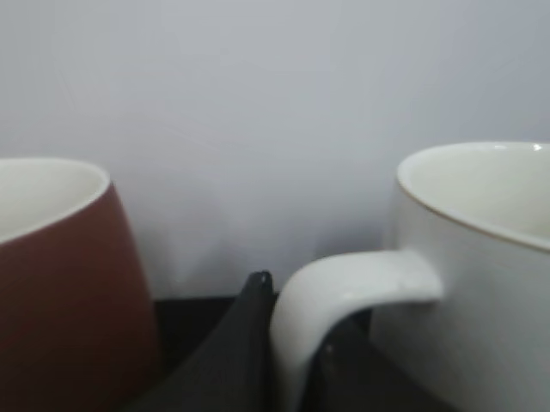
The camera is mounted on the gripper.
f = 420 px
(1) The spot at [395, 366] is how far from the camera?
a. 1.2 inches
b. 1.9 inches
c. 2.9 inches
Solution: c. 2.9 inches
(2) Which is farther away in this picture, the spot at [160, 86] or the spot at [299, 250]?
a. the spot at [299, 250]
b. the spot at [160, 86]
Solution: a. the spot at [299, 250]
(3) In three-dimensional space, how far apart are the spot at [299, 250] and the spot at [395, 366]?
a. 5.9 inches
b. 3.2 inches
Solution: a. 5.9 inches
